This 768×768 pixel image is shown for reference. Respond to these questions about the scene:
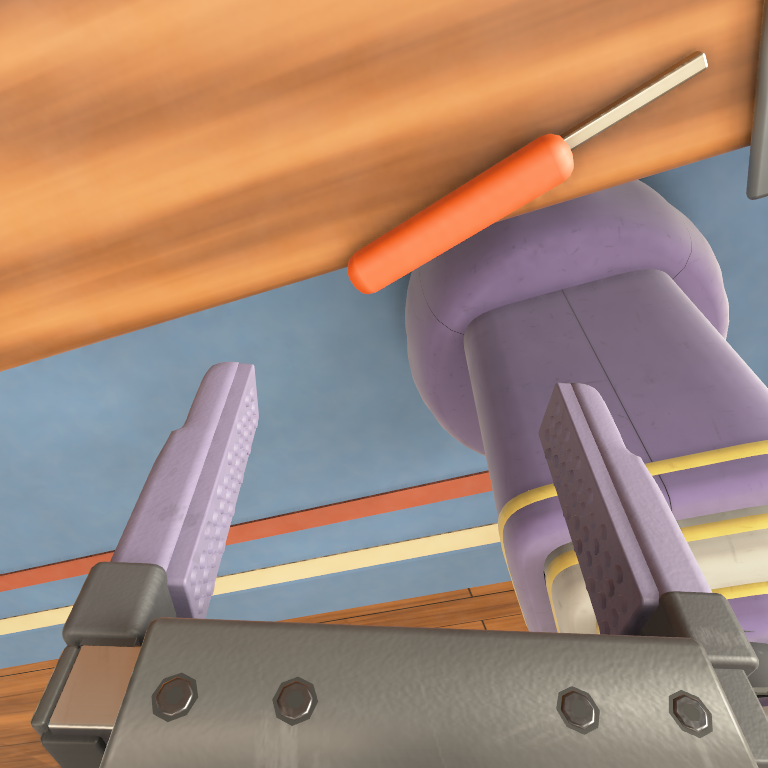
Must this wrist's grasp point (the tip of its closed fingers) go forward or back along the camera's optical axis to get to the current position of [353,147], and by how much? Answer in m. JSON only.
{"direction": "forward", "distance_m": 0.168}

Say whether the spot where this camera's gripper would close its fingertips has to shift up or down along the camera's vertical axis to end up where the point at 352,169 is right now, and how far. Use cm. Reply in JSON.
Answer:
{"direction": "up", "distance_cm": 12.4}

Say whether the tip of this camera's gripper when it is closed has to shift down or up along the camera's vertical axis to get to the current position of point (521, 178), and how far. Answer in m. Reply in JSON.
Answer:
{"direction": "up", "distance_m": 0.111}

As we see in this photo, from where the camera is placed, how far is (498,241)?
2.100ft

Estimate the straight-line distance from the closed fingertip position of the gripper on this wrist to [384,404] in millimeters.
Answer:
892

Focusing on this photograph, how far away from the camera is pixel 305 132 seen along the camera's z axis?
29.4 centimetres

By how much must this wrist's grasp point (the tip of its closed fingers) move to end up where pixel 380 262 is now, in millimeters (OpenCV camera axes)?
(-7, -74, 184)

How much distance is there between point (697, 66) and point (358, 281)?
0.202 m

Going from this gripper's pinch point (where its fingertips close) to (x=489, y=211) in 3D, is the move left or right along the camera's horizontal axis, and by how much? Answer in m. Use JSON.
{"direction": "right", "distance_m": 0.052}

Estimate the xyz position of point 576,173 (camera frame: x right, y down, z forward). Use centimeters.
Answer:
(10.9, -11.9, 30.7)

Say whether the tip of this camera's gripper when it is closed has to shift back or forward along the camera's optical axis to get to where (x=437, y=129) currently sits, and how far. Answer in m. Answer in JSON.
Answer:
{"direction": "forward", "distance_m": 0.162}

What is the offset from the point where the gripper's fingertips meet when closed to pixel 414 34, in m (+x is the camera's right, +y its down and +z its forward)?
(0.010, -0.174, 0.135)

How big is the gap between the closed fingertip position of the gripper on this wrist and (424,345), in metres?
0.591

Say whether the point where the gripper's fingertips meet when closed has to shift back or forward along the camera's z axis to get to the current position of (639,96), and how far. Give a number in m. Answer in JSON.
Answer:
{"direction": "forward", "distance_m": 0.145}

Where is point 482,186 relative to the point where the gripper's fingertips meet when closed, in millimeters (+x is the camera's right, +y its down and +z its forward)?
(48, -109, 160)

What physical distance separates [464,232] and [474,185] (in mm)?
25

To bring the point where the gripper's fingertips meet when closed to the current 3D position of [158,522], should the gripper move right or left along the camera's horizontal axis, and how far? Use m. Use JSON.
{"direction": "left", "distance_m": 0.041}

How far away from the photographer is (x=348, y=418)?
1043 millimetres

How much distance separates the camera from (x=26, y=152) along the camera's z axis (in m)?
0.300

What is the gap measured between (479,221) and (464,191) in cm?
1.8
